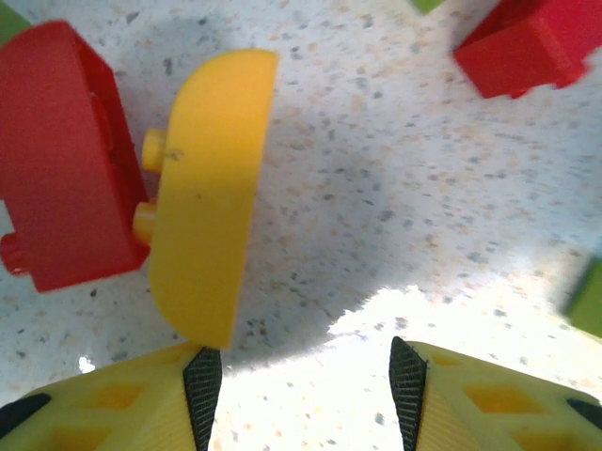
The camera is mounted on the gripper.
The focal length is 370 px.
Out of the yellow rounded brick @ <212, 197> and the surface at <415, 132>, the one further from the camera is the surface at <415, 132>.
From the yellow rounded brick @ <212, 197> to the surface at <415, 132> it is 0.073 metres.
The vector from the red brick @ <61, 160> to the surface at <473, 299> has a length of 0.130 metres.
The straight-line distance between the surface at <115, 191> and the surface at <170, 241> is 0.014 metres.
